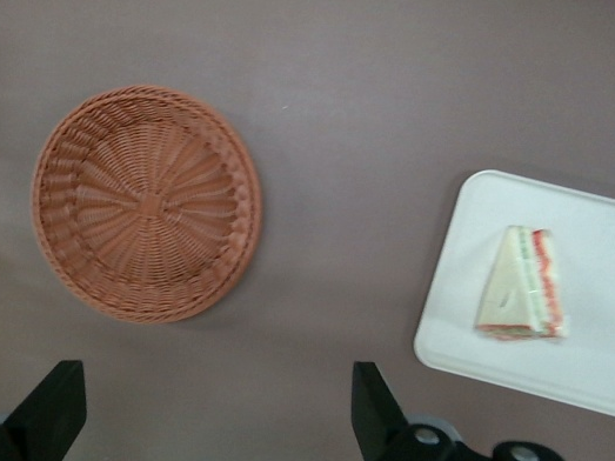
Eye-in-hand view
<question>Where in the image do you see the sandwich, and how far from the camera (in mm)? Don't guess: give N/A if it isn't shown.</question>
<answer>517,288, 576 millimeters</answer>
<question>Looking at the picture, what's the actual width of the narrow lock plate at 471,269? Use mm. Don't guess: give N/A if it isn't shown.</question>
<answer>N/A</answer>
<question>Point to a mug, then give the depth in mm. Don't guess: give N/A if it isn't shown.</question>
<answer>N/A</answer>
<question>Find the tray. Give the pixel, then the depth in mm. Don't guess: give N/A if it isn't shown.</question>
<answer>582,359, 583 millimeters</answer>
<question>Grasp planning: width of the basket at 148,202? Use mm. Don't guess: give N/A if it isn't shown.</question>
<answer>294</answer>
